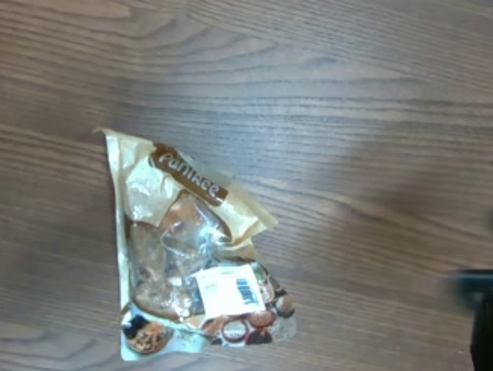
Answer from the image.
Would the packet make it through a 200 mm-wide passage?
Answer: Yes
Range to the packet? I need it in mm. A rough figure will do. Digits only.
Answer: 426
